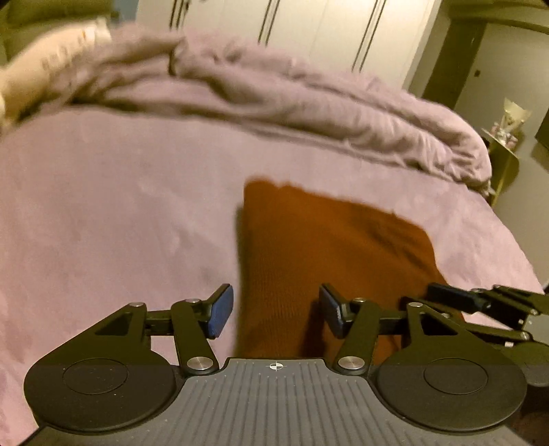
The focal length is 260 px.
<question>From the rumpled duvet at (309, 110), how far is the spot at pixel (314, 42)? (in centimetres) Number only.</question>
<answer>172.6</answer>
<question>Estimate how far from the lens the rust-brown knit garment at (329, 254) is. (in centimetres) Number only.</question>
<answer>22.5</answer>
<question>how far the mauve bed at (102, 220) from the rust-brown knit garment at (329, 254)
(in centimetres) Number only.</question>
<answer>26.1</answer>
<question>Range to the spot at pixel (232, 163)? (in centimetres) Number only.</question>
<answer>41.8</answer>
<question>Which has more distance from the camera: the spot at pixel (211, 85) or the mauve bed at (102, 220)?</question>
<answer>spot at pixel (211, 85)</answer>
<question>Can you estimate how far the spot at pixel (211, 85) is from the spot at pixel (482, 274)? (in centimetres) Number only.</question>
<answer>71.1</answer>
